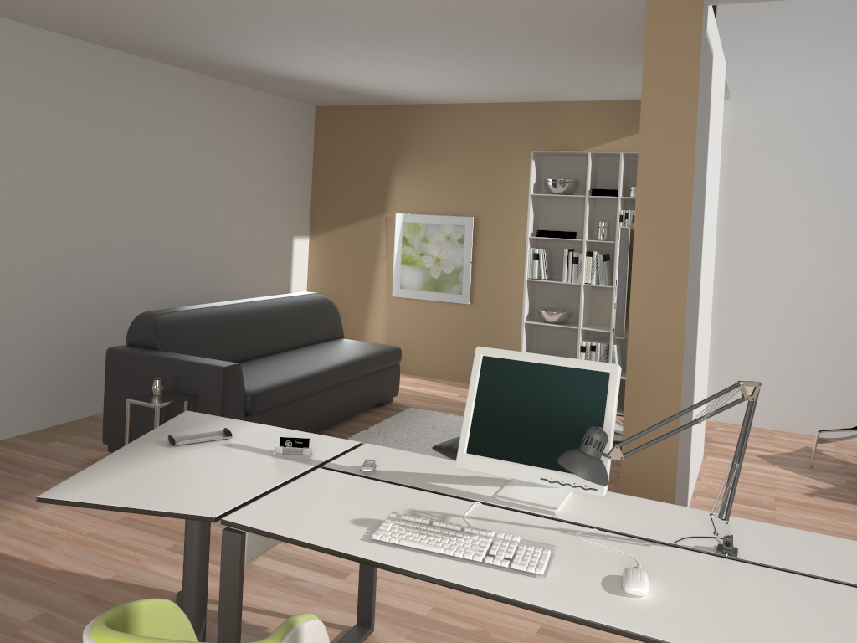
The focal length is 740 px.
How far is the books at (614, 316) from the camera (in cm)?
612.0
